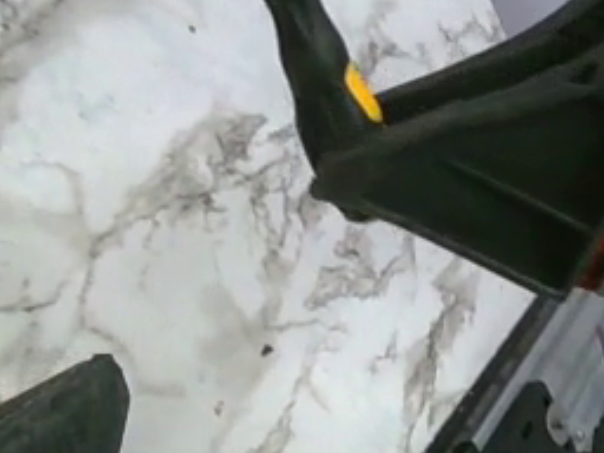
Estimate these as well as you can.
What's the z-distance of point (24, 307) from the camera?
0.367 metres
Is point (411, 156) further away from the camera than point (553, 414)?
no
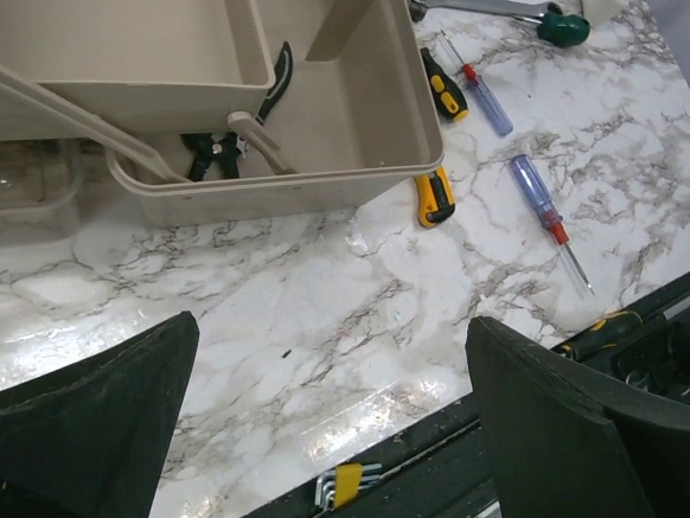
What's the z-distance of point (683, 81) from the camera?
0.661 metres
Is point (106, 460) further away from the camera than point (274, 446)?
no
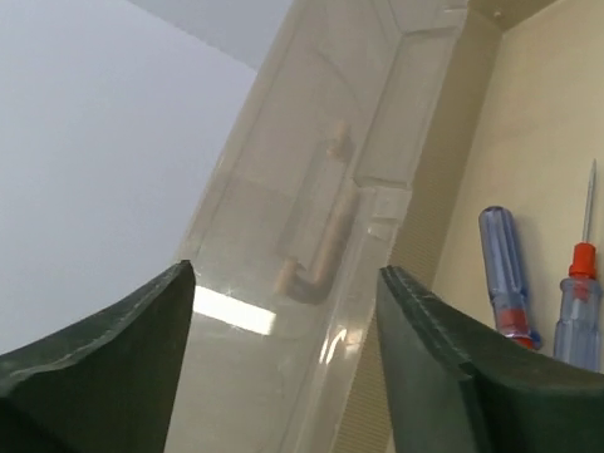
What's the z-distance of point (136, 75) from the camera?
0.700 metres
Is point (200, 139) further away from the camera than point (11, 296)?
yes
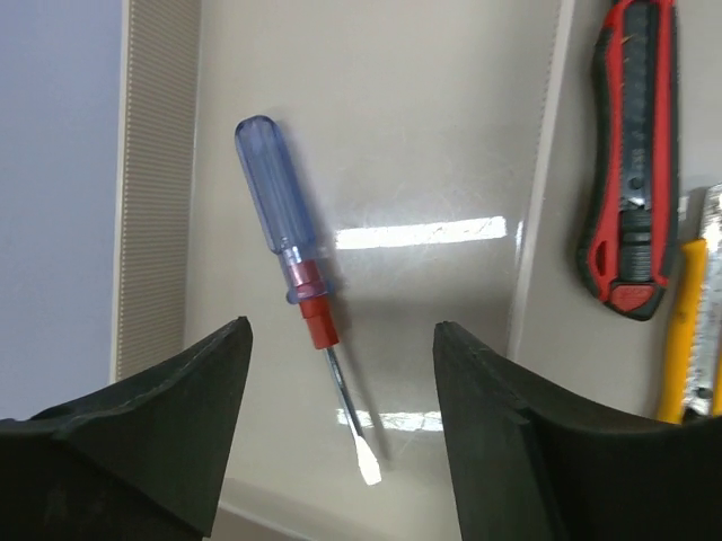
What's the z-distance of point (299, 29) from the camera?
0.188 metres
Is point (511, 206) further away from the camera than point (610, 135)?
no
